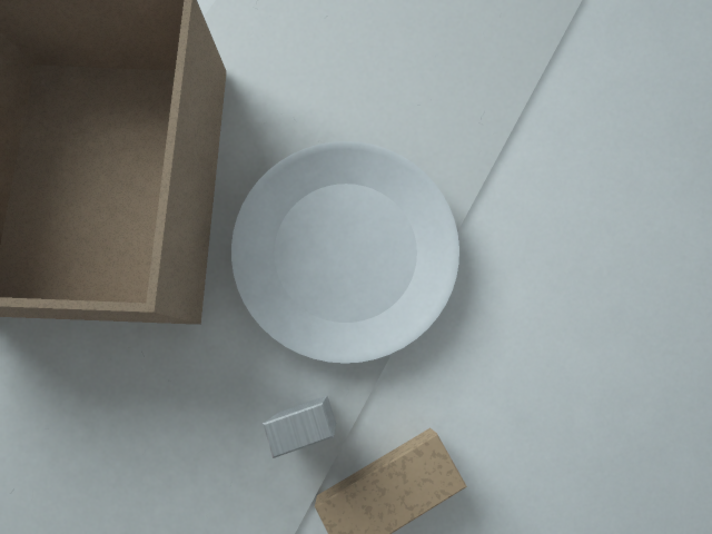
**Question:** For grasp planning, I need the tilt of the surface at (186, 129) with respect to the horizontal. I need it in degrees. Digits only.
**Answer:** 90

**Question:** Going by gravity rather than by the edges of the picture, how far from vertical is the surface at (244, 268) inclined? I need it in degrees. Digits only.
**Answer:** 62

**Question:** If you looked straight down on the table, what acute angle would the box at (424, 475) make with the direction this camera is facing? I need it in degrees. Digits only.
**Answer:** 56

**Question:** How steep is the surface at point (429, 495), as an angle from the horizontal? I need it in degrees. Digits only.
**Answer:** 0

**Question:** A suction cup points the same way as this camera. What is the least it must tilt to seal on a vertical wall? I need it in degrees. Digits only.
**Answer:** 79

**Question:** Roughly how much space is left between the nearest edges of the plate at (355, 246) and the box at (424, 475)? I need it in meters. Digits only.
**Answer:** 0.047

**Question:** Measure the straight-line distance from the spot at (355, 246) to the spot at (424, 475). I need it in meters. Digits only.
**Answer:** 0.130

